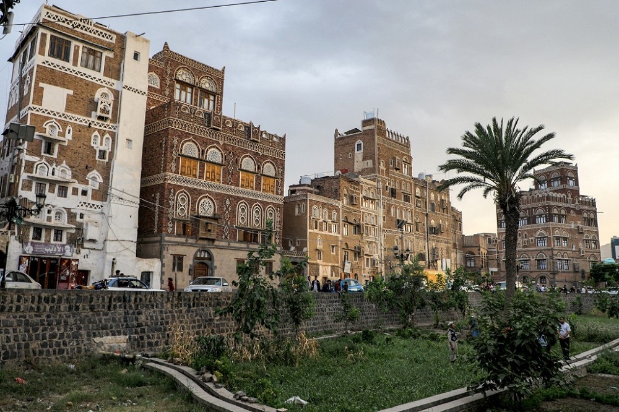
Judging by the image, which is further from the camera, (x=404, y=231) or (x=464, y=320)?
(x=404, y=231)

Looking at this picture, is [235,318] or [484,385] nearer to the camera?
[484,385]

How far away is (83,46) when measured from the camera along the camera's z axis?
103 ft

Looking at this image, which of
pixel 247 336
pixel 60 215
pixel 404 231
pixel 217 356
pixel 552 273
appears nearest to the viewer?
pixel 217 356

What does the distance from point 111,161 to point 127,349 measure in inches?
752

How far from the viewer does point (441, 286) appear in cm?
3278

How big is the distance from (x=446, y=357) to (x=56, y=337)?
42.7 ft

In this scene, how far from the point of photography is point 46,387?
1201 cm

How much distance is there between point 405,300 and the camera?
28000 millimetres

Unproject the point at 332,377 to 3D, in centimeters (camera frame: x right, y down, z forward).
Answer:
(64, 483, 1416)

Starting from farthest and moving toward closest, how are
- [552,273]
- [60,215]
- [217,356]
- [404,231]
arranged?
[552,273] → [404,231] → [60,215] → [217,356]

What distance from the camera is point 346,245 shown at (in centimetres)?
5431

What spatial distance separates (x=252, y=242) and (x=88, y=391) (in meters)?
26.7

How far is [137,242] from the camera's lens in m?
34.2

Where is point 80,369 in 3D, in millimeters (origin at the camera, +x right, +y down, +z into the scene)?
(-6226, 4440, 13648)

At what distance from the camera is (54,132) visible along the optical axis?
2958 centimetres

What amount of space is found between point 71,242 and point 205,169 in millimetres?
10406

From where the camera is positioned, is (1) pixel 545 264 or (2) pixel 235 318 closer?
(2) pixel 235 318

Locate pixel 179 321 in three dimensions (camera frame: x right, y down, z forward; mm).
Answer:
(-4535, 4040, 17453)

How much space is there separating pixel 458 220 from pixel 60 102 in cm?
6370

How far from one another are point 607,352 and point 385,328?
12.4 m

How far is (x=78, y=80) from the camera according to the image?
30922 millimetres

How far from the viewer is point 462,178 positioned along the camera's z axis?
26219 millimetres
